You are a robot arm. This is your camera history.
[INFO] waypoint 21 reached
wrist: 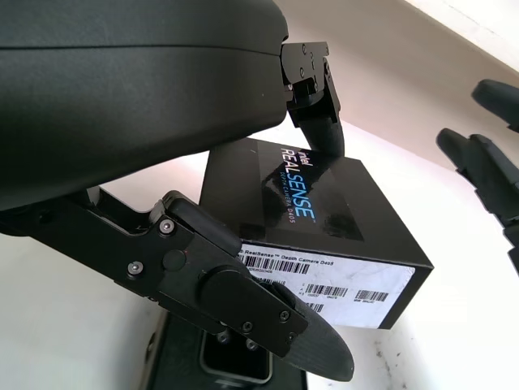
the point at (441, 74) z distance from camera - 53 centimetres.
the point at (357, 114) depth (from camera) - 58 centimetres.
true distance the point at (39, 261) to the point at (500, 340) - 51 centimetres.
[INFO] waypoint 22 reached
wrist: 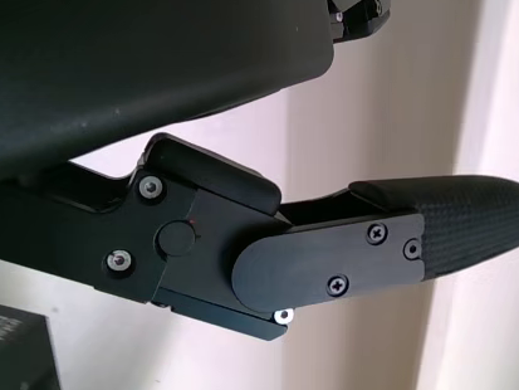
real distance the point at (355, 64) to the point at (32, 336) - 39 centimetres.
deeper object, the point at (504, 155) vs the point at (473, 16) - The point at (504, 155).
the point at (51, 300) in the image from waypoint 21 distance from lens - 19 centimetres.
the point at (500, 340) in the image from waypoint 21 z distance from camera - 40 centimetres.
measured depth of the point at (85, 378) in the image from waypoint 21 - 17 centimetres.
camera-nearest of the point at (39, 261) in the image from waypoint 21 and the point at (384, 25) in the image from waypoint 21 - The point at (39, 261) in the image from waypoint 21.
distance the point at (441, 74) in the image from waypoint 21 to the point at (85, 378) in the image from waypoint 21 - 61 centimetres.
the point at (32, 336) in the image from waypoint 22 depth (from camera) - 19 centimetres.
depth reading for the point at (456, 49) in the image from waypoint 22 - 47 centimetres.
